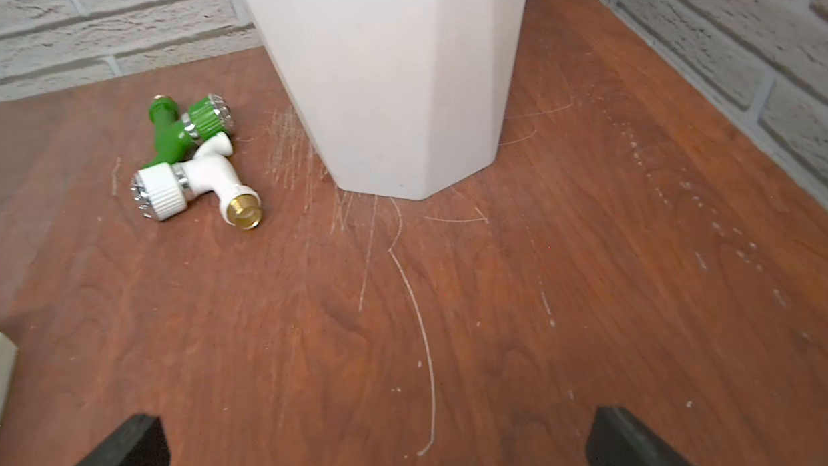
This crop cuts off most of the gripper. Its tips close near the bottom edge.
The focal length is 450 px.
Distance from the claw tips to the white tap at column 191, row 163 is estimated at 11.6 inches.
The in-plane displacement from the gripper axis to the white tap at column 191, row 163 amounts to 5.8 inches to the left and 2.1 inches down.
